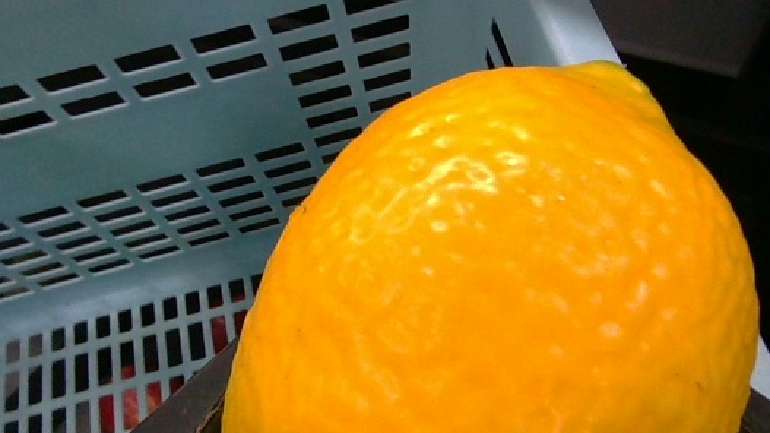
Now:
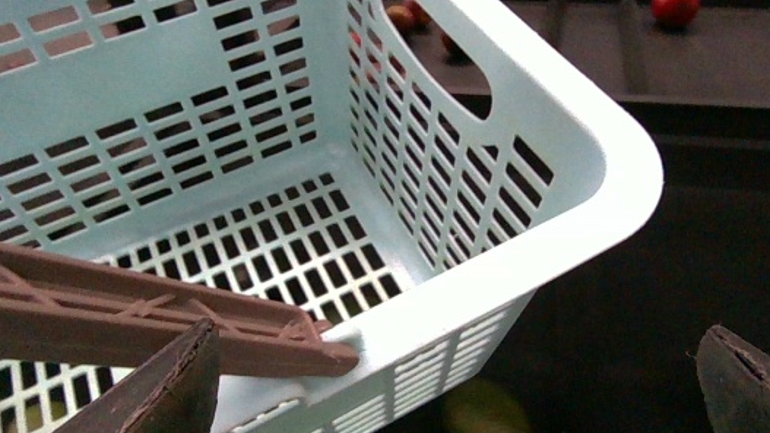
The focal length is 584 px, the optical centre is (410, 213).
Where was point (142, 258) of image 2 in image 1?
[195, 299]
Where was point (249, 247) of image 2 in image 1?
hidden
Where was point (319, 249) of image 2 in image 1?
hidden
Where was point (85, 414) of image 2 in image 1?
on the gripper
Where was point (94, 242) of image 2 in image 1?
[144, 275]
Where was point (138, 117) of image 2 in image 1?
[190, 172]
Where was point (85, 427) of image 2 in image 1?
on the gripper
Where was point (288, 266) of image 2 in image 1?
hidden
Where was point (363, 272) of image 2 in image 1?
hidden
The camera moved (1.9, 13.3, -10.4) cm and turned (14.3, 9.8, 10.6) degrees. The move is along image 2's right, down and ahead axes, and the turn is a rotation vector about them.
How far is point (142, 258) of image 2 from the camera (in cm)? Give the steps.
Match in image 1: (195, 299)
Lens distortion: small
With the camera's turn undone = (195, 299) rotated by (-14.3, -9.8, -10.6) degrees = (86, 528)
Shift in y = 528 − 258 = 270 px
Pixels from centre = 528 − 213 = 315 px
Depth = (focal length × move down − pixels from centre × move ahead) / shift = (584 × 13.3 − 315 × (-10.4)) / 270 = (7767.2 − (-3276)) / 270 = 11043.2 / 270 = 40.9 cm
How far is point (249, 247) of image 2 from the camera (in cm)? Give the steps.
Match in image 1: hidden, so can't triangulate
Depth by eye ≈ 41.2 cm
